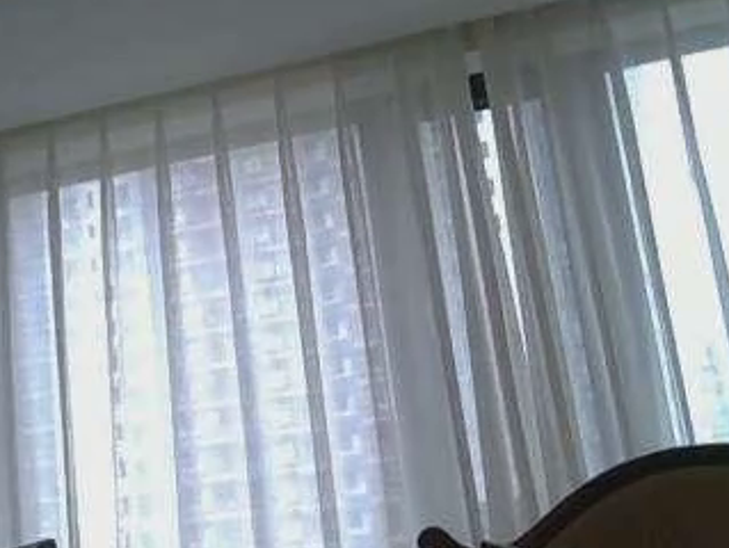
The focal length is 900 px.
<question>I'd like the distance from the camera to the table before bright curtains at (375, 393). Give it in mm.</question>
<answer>2447 millimeters.</answer>
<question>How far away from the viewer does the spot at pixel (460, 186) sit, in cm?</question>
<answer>Estimated at 256.5 centimeters.</answer>
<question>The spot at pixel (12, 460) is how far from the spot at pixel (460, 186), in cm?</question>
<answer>I'd say 153.2 centimeters.</answer>
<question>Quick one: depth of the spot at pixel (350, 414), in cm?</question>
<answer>The depth is 244.3 centimeters.</answer>
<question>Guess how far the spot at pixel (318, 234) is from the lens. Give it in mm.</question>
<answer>Approximately 2582 millimeters.</answer>
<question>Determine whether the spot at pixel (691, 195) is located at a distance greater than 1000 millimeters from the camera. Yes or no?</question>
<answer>yes</answer>
